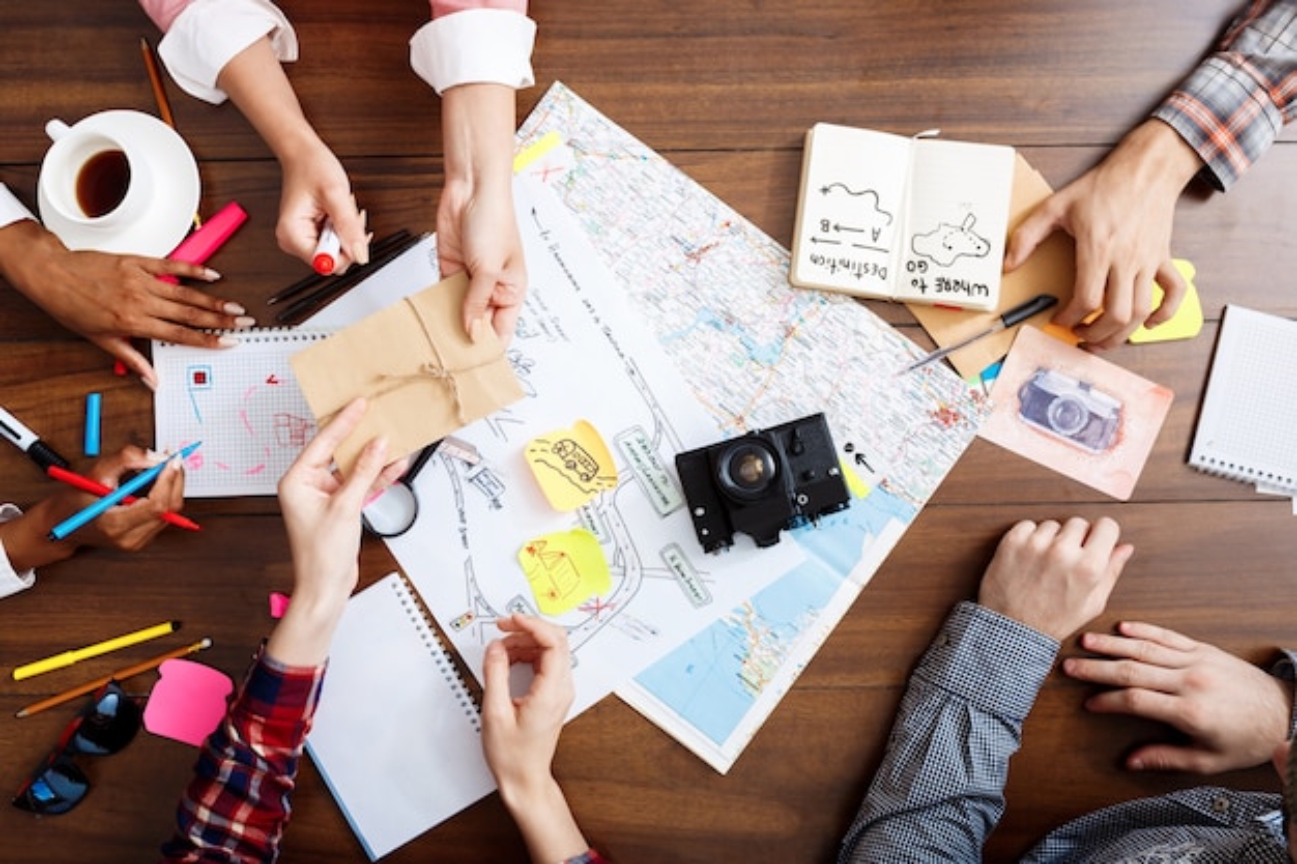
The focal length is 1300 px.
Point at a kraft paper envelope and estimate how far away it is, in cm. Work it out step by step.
Position in the image: (409, 373)
Opposite edges: (305, 394), (504, 353)
Span in pixels = sqrt((504 - 305)^2 + (394 - 353)^2) = 203 px
True span ≈ 15.4 cm
Distance = focal length * true span / span in pixels = 1300 * 15.4 / 203 = 98.6 cm
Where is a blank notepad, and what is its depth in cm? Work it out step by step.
Position in the image: (396, 722)
Opposite edges: (380, 581), (409, 840)
Span in pixels = sqrt((409 - 380)^2 + (840 - 581)^2) = 261 px
True span ≈ 21.9 cm
Distance = focal length * true span / span in pixels = 1300 * 21.9 / 261 = 109.1 cm
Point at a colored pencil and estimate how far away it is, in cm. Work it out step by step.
Position in the image: (114, 678)
Opposite edges: (15, 715), (210, 641)
Span in pixels = sqrt((210 - 15)^2 + (715 - 641)^2) = 209 px
True span ≈ 17.7 cm
Distance = focal length * true span / span in pixels = 1300 * 17.7 / 209 = 110.1 cm
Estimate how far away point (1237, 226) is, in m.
1.109
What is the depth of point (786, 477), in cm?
106.3
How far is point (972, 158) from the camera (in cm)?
110.8
